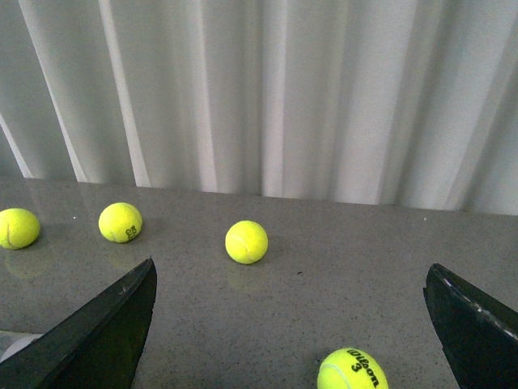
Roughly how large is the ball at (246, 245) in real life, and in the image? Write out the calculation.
Real size: about 6.8 cm
Opposite edges: (246, 220), (246, 263)
Size in the image = 263 - 220 = 43 px
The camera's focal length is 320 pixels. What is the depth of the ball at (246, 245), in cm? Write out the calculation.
Depth = focal length * real size / size in the image = 320 * 6.8 / 43 = 50.6 cm
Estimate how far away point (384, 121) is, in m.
0.600
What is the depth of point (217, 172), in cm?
70.6
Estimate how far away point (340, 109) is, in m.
0.628
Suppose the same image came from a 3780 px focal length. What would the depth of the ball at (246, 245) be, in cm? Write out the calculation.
Depth = focal length * real size / size in the image = 3780 * 6.8 / 43 = 597.8 cm
